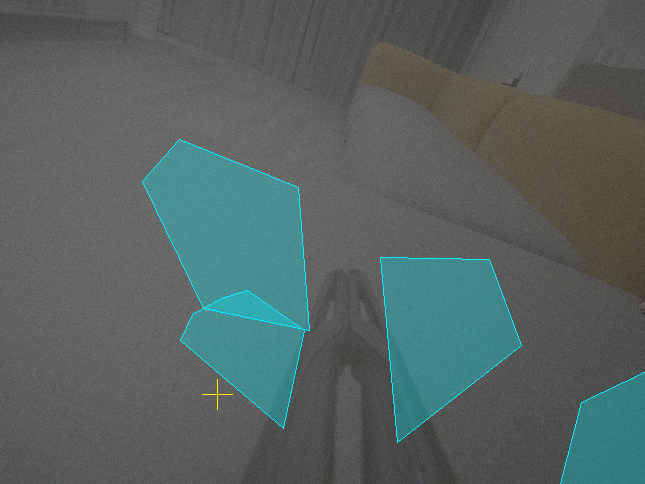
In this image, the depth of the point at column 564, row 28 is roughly 168.3 cm.
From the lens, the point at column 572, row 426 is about 20.8 cm away.
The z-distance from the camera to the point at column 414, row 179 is 69.1 cm.
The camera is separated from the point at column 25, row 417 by 13.7 cm.
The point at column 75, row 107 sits 130.1 cm from the camera.
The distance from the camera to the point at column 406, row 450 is 5.1 cm.
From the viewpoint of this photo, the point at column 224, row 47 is 338.2 cm away.
